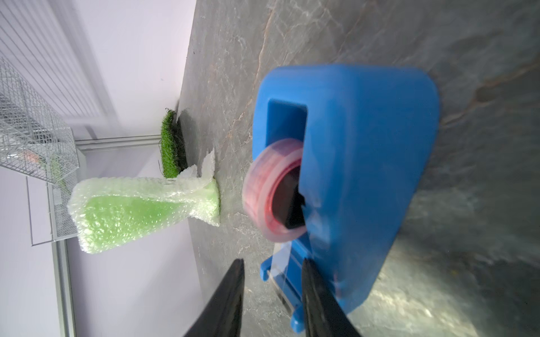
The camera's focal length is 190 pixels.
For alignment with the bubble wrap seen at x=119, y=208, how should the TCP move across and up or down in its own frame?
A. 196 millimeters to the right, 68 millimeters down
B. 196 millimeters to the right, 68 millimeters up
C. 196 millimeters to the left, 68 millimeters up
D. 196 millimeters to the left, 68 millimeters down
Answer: D. 196 millimeters to the left, 68 millimeters down
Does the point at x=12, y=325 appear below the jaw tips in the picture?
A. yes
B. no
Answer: A. yes
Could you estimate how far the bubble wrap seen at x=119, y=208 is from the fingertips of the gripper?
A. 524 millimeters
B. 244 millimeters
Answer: B. 244 millimeters
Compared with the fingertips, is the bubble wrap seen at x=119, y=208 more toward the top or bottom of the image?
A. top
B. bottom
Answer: A. top
